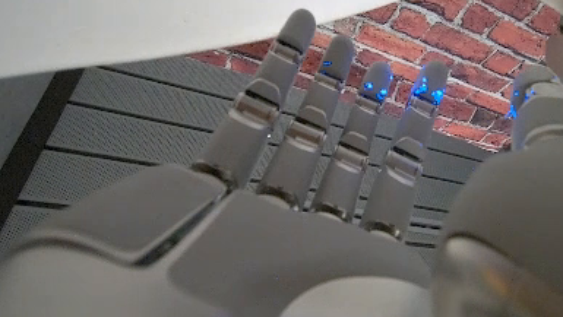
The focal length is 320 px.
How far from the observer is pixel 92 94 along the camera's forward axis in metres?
1.537

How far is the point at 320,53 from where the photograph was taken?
78.9 centimetres

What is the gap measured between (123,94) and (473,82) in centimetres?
140.4

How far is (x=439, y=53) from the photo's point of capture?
0.732 m

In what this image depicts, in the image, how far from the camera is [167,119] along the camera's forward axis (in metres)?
1.566

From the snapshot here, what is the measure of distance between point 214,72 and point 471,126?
1.250 meters

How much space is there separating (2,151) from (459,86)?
4.888ft

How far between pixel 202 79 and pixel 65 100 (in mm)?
514

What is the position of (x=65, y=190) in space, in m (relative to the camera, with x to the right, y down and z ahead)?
(-0.729, 0.097, 1.357)

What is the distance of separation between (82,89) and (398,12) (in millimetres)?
1359

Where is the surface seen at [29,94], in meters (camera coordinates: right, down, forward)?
(-0.870, -0.221, 1.397)

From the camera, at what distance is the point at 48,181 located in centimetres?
136.0

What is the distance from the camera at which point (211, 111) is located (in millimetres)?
1630

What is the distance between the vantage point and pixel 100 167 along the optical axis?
1.418m

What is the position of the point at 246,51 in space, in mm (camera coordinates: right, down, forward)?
(-74, -231, 782)

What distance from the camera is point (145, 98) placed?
1.583m

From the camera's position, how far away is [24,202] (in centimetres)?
131.6
